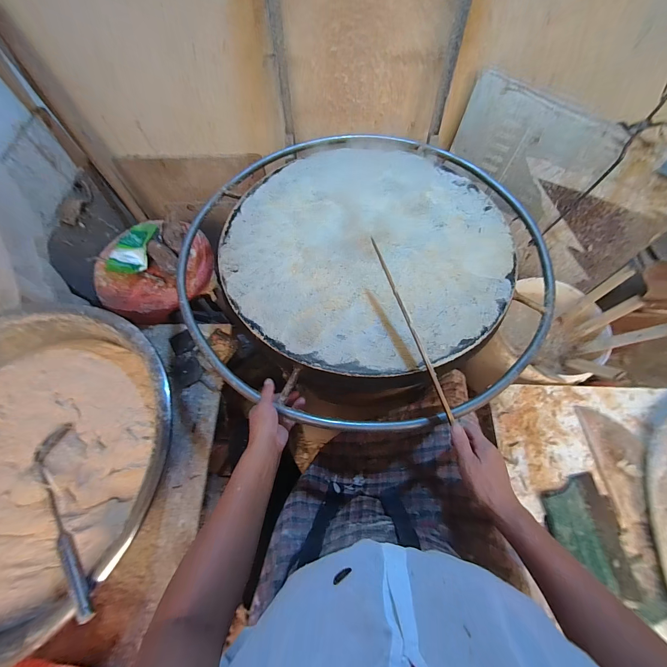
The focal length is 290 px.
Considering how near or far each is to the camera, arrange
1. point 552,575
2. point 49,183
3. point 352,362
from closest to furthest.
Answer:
point 552,575 → point 352,362 → point 49,183

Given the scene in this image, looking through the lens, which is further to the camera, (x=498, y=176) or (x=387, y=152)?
(x=498, y=176)

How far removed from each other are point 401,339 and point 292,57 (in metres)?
0.815

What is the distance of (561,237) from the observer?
0.869 meters

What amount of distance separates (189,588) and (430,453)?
43.6cm

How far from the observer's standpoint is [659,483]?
0.577 m

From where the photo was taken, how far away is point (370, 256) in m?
0.624

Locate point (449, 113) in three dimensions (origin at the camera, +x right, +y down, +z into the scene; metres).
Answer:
(0.358, -0.676, 0.906)

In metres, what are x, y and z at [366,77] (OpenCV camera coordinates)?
(0.092, -0.714, 0.822)

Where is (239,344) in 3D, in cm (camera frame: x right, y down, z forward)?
(-40.7, 4.6, 127.8)

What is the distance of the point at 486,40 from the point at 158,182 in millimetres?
1103

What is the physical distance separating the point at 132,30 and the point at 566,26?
1.084m

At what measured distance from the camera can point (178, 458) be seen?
669 millimetres

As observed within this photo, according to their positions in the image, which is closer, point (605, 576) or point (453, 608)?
point (453, 608)

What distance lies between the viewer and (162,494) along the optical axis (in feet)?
2.080

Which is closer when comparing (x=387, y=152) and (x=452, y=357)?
(x=452, y=357)

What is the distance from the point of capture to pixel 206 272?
2.795 feet

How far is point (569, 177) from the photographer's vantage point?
0.788 meters

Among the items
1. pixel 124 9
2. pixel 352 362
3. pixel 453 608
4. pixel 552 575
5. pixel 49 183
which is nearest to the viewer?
pixel 453 608

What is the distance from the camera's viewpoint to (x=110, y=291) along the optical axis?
80.0cm

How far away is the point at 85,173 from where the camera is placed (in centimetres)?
95.5

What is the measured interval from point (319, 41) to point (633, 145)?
31.20 inches

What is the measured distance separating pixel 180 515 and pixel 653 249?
60.78 inches
